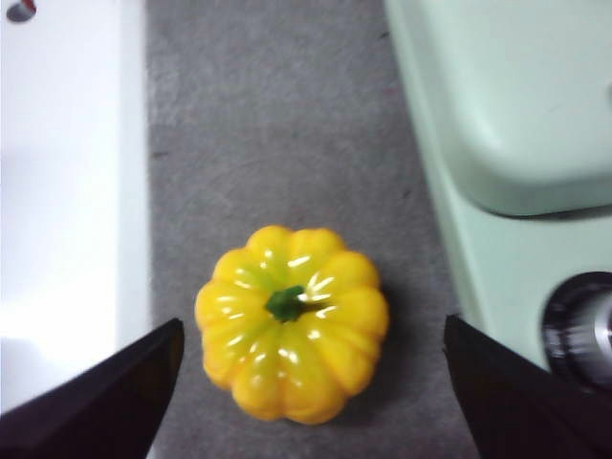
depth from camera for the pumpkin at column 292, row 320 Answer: 16.3 cm.
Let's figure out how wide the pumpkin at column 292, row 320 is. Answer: 7.6 cm.
